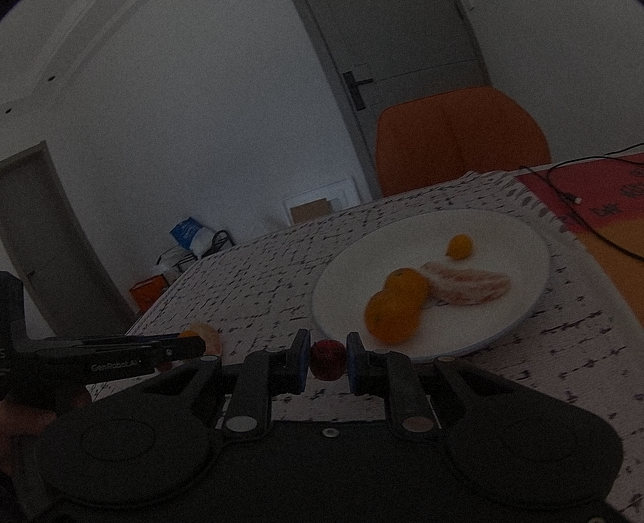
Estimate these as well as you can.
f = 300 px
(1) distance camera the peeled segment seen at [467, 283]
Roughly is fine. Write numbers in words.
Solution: Nine inches.
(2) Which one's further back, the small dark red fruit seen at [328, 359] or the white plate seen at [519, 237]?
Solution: The white plate.
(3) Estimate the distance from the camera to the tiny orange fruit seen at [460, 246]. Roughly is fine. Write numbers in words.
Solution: Eleven inches.
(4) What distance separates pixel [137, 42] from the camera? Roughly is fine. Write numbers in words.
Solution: Fifty-three inches.
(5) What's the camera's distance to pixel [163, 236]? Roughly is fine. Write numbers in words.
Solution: Eighty-three inches.
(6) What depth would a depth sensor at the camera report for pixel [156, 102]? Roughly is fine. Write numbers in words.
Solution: Sixty-two inches.
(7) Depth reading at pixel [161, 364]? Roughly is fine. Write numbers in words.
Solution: Seven inches.
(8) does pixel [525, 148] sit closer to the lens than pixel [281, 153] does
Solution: Yep.
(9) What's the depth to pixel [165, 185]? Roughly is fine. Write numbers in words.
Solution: Seventy-five inches.
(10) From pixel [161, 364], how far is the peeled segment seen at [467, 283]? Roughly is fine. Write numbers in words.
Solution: Nine inches.
